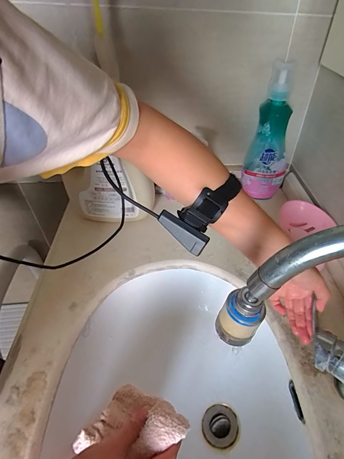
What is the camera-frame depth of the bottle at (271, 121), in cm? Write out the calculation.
Edges: (292, 62), (256, 199)
Real span across the view ≈ 31.5 cm
Apparent span = √((292 − 256)² + (199 − 62)²) = 142 px
Focal length ≈ 270 px
Distance from the camera = focal length × real span / apparent span = 270 × 31.5 / 142 = 59.9 cm
